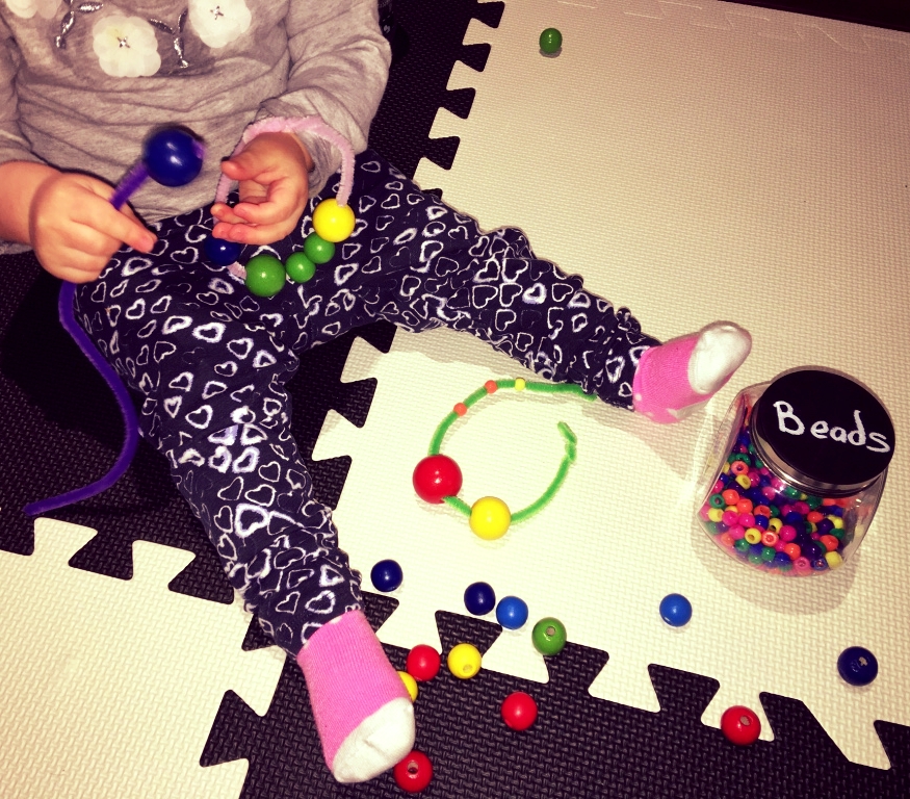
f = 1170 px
* **the jar lid camera range:** 24.4 inches
* **distance from camera to point [323, 40]:** 26.6 inches
* **measured distance the blue bead at [173, 157] to the jar lid at [823, 432]:** 14.3 inches
* **camera-to-blue bead at [173, 157] distance:** 22.8 inches
* **point [710, 374] camera range:** 25.2 inches
* **the glass jar at [798, 471] camera range:** 24.3 inches
